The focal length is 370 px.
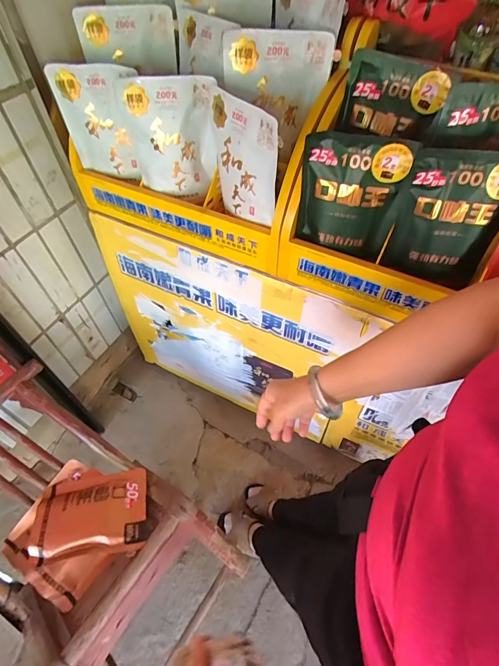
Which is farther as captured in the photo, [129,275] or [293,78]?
[129,275]

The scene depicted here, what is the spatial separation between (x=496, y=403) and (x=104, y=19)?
0.94m

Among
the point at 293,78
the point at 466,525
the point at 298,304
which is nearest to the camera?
the point at 466,525

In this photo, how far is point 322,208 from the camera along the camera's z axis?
594 millimetres

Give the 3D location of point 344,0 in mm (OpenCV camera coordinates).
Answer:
(144, -503, 561)

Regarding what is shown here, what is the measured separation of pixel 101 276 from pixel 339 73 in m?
0.84

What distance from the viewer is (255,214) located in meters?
0.67

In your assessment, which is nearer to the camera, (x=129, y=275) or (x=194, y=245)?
(x=194, y=245)

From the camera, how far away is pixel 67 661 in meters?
0.65

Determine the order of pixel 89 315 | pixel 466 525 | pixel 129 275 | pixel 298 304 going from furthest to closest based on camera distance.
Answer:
pixel 89 315, pixel 129 275, pixel 298 304, pixel 466 525

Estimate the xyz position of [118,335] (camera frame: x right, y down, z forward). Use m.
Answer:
(-0.471, 0.009, 1.332)

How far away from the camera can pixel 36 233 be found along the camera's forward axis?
0.93 meters

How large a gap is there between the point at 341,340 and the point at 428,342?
418mm

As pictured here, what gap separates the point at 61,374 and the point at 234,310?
658 mm

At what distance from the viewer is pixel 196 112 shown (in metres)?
0.67

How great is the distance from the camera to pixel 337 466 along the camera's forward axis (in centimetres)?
117.5

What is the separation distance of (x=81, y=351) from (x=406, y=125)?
3.553 ft

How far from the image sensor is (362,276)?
614 millimetres

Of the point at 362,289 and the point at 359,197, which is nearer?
the point at 359,197

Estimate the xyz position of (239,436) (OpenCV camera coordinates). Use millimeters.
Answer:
(-33, 356, 1279)

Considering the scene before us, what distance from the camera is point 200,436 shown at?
4.186 ft

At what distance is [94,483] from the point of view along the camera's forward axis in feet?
2.82

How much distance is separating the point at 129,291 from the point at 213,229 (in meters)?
0.47
